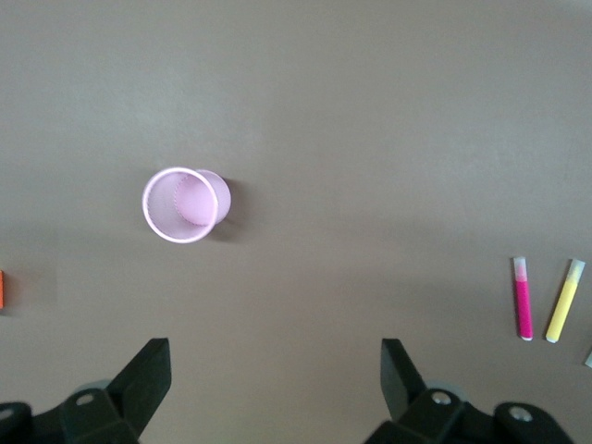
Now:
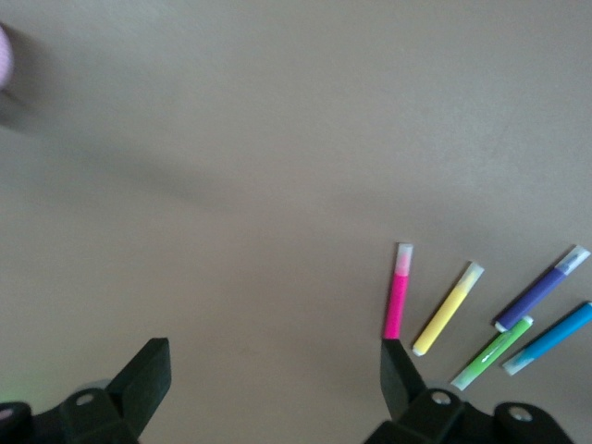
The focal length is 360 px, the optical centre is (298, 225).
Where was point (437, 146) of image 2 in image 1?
[523, 183]
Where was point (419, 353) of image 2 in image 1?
[552, 341]
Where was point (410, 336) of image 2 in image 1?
[541, 326]
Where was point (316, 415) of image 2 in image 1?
hidden
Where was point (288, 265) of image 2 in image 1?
[434, 293]
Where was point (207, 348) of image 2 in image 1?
hidden
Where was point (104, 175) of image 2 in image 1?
[295, 259]
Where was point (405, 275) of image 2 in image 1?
[524, 280]
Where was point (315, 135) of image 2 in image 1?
[436, 197]
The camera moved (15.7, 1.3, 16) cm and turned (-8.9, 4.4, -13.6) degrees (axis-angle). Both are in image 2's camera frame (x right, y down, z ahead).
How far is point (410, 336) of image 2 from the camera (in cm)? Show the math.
In image 1: (541, 326)
Lens distortion: small
Without the rotation = (541, 326) rotated by (8.9, -4.4, 13.6) degrees = (473, 311)
Disparity in x = 473 - 410 = 63 px
Pixels from centre = 473 - 298 = 175 px
Depth = (focal length × move right - pixels from centre × move ahead) / disparity = (360 × 15.7 - 175 × 16) / 63 = (5652 - 2800) / 63 = 2852 / 63 = 45.3 cm
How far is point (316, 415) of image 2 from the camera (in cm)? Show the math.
In image 1: hidden, so can't triangulate
Estimated depth ≈ 48.1 cm
